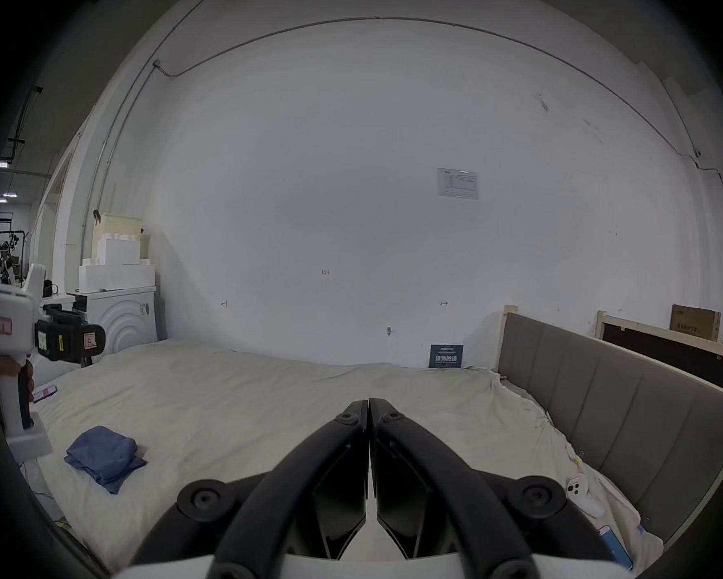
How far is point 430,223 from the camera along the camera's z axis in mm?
1112

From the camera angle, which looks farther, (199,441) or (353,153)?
(353,153)

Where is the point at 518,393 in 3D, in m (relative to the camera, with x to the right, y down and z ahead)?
(0.588, 0.386, 0.684)

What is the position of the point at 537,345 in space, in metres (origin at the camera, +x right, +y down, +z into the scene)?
(0.652, 0.201, 0.691)

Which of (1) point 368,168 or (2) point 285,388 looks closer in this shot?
(2) point 285,388

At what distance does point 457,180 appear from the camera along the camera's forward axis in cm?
108.1

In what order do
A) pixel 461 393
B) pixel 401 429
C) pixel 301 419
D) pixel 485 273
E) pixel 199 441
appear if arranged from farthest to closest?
pixel 485 273 → pixel 461 393 → pixel 301 419 → pixel 199 441 → pixel 401 429

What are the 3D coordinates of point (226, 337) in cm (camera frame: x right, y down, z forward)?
(-83.1, 28.6, 126.7)

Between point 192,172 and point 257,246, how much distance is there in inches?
34.28

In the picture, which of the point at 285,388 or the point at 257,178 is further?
the point at 257,178

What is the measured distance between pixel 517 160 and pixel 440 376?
1.27 m

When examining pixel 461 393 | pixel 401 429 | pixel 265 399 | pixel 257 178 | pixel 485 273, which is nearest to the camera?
pixel 401 429

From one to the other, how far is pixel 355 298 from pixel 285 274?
40.0 centimetres

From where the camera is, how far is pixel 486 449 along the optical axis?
455 millimetres

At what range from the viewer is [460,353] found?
3.680ft

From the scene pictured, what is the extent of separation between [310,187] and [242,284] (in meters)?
0.66

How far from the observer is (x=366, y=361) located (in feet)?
3.86

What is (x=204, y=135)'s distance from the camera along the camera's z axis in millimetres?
1238

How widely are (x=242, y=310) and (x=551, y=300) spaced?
70.46 inches

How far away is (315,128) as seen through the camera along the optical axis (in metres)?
1.15

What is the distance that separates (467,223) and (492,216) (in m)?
0.15

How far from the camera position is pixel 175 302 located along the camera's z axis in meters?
1.31

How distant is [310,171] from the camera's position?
116.7 cm
